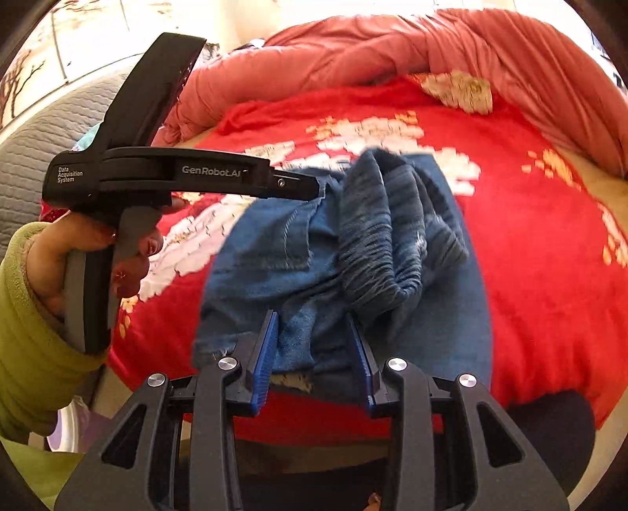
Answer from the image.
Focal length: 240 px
Input: What's the depth of the spot near 353,244 in this frame?
Output: 11.7 cm
Input: Estimate the camera's range to point 457,336.
Output: 11.0 cm
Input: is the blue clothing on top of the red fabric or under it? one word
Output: On
Input: Is the distance from the camera to point 325,298 smaller than the distance from the camera to point 281,130?
Output: yep
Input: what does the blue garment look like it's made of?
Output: It looks like denim.
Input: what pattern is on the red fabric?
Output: Pale flowers with gold accents
